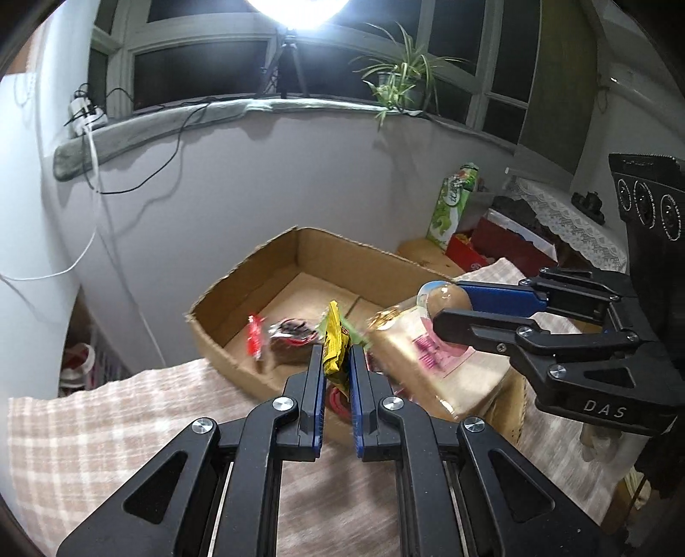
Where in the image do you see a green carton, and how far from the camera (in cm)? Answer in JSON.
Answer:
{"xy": [452, 206], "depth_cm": 80.9}

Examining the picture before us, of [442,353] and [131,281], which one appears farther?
[131,281]

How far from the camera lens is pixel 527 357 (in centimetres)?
8.3

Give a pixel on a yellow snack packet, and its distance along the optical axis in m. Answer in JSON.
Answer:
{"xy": [334, 343], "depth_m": 0.113}

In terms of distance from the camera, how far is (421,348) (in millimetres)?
183

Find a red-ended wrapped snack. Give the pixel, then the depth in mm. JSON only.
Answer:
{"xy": [283, 334], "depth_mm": 203}

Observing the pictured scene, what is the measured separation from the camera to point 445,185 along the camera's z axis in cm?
80.2

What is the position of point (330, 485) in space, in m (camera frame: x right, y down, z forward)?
(-0.006, 0.144, 0.150)

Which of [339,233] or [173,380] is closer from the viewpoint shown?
[173,380]

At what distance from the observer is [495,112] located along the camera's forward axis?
1468mm

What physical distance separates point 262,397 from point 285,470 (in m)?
0.06

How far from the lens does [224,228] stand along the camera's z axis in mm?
543

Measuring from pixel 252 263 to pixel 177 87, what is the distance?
1.18 m

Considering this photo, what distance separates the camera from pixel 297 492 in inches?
5.60

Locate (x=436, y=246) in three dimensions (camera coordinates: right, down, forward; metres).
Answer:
(0.359, -0.140, 0.909)

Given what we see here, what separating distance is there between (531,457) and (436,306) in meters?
0.20

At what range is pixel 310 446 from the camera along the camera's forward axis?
6.6cm

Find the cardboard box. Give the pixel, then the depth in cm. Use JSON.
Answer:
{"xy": [240, 274], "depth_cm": 22.5}

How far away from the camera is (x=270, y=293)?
27.3 centimetres

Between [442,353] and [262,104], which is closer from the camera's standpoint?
[442,353]

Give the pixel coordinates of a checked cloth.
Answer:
(107, 429)

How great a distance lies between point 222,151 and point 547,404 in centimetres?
57.6
